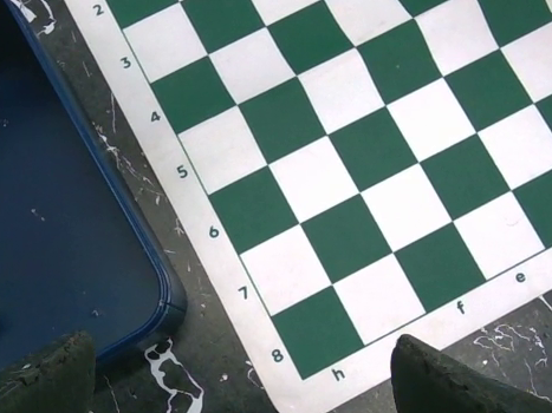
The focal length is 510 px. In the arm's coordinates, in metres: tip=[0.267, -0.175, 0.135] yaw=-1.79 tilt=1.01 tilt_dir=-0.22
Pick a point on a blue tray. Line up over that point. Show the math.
Blue tray: pixel (30, 218)
Going straight down, the gripper lands at: (244, 348)
Gap right in the image ≈ -0.117 m
Gap up in the image ≈ 0.069 m
Image right, in the arm's axes = (cos(yaw), sin(yaw)) = (cos(-1.79), sin(-1.79)) = (-0.217, -0.976)
Image up, in the arm's axes = (-sin(yaw), cos(yaw)) = (0.976, -0.217)
Move = gap right × image right + gap up × image up = -0.117 × (-0.217, -0.976) + 0.069 × (0.976, -0.217) = (0.093, 0.099) m
New position = tip + move = (0.267, -0.175) + (0.093, 0.099) = (0.360, -0.076) m
Distance to move = √(0.093² + 0.099²) = 0.136 m
Lined up to begin with (within 0.02 m)? 0.136 ≥ 0.02, so no
